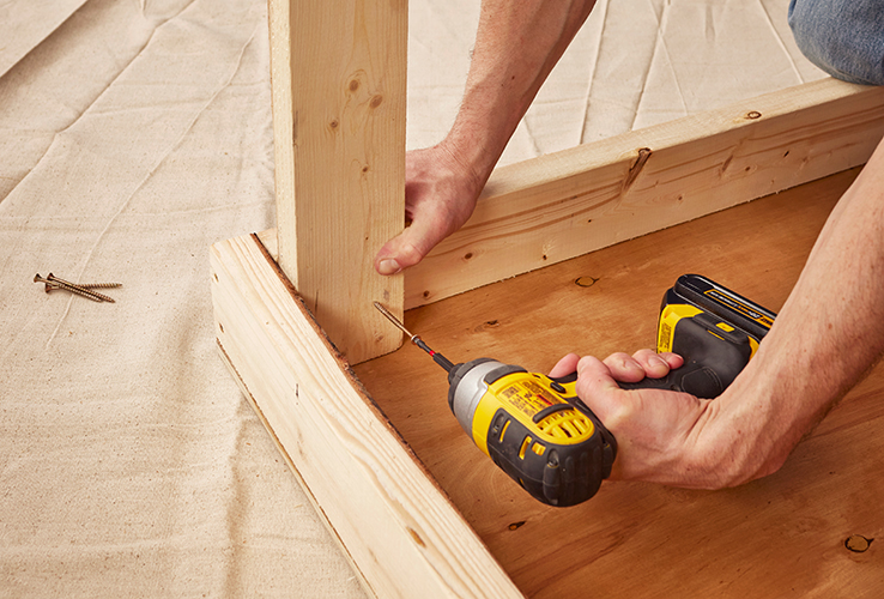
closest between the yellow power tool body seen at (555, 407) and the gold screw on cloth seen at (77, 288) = The yellow power tool body
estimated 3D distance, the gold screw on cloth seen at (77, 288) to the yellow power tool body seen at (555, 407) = 43 centimetres
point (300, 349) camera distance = 72 centimetres
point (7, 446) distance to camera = 80 centimetres
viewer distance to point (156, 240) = 100 centimetres
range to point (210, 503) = 79 centimetres
